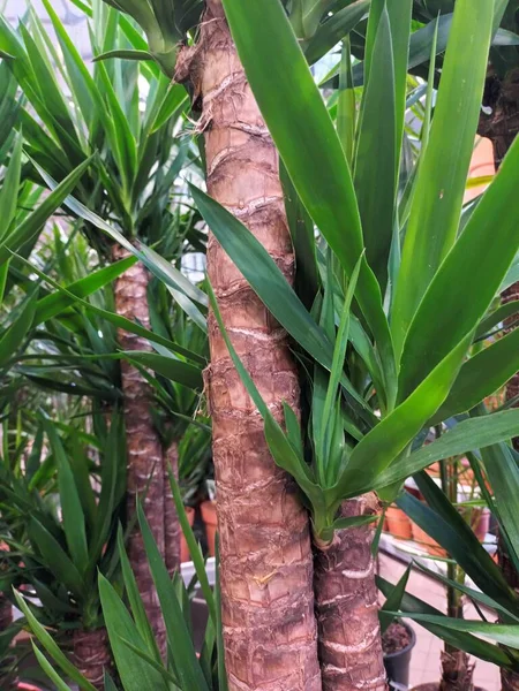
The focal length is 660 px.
<question>For this photo, is the terracotta pot near column 182, row 538 or the green leaf near column 380, row 152 closer to the camera?</question>
<answer>the green leaf</answer>
<question>Given the surface at column 283, row 240 and the surface at column 128, row 381, return the one closer to the camera.</question>
<answer>the surface at column 283, row 240</answer>
<question>Checking: how far is the slender trunk near column 141, row 440 from my camera right now? Round it.</question>
<answer>approx. 114 centimetres</answer>
<question>Depth of the surface at column 235, row 245 from the viewer? Round it.</question>
<answer>approx. 64 centimetres</answer>
<question>Length of the straight line joining the terracotta pot near column 182, row 538 and the green leaf near column 380, row 152? Round it.</question>
<answer>approx. 132 centimetres</answer>
<question>Has the surface at column 449, row 84 got more than 78 centimetres of space between it and the camera?</question>
<answer>no</answer>
<question>So how far is the surface at column 283, row 240 from the slender trunk near column 141, row 440? Round it.</question>
<answer>approx. 58 centimetres</answer>
